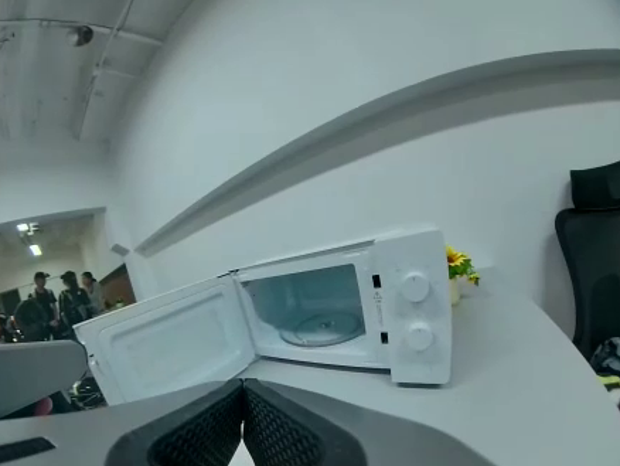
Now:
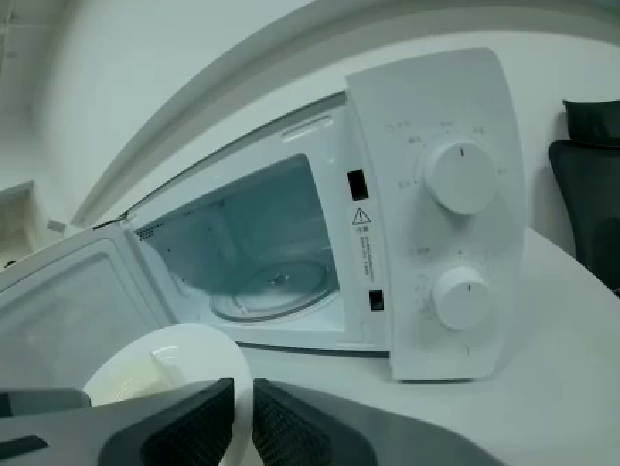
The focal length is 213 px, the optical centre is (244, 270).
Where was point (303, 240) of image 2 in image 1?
[346, 298]
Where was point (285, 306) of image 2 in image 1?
[331, 340]
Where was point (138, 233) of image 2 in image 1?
[241, 283]
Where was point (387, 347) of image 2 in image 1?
[389, 366]
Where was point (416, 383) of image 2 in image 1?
[407, 386]
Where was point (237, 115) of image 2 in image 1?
[297, 186]
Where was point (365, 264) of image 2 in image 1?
[379, 318]
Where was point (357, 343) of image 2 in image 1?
[374, 363]
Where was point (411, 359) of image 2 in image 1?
[400, 370]
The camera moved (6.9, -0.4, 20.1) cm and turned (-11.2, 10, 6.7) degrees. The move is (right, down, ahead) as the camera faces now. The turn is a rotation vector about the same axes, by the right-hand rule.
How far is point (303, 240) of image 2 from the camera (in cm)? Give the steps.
In image 1: (346, 298)
Lens distortion: small
Without the rotation = (346, 298) rotated by (11.2, -10, -6.7) degrees = (303, 247)
Disparity in y = 247 - 240 = 7 px, too small to triangulate
Estimated depth ~ 47.6 cm
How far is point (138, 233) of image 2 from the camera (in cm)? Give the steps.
In image 1: (241, 283)
Lens distortion: too large to triangulate
Estimated depth ~ 32.5 cm
